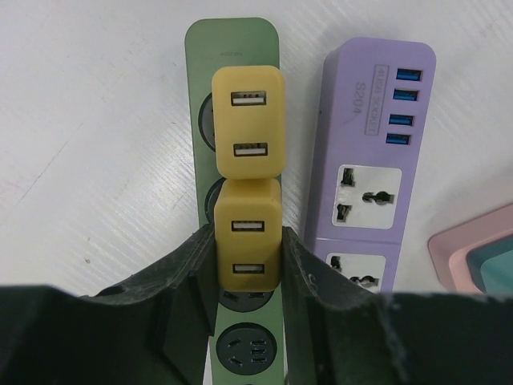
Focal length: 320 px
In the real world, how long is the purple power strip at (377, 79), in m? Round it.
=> 0.11m.
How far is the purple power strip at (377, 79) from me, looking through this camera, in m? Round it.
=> 0.15m.
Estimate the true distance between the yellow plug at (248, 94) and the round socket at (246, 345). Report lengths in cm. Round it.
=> 15cm.
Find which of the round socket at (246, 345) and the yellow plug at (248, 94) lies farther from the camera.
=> The round socket.
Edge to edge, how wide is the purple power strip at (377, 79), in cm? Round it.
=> 5cm.
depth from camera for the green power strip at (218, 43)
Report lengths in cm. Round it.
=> 15cm.
